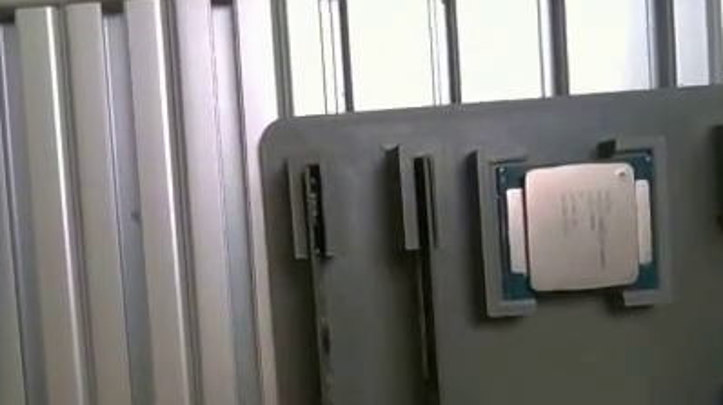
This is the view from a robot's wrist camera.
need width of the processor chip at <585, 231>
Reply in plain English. The breadth of the processor chip at <585, 231> is about 0.040 m.
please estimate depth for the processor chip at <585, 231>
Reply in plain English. Looking through the camera, the processor chip at <585, 231> is about 0.241 m away.
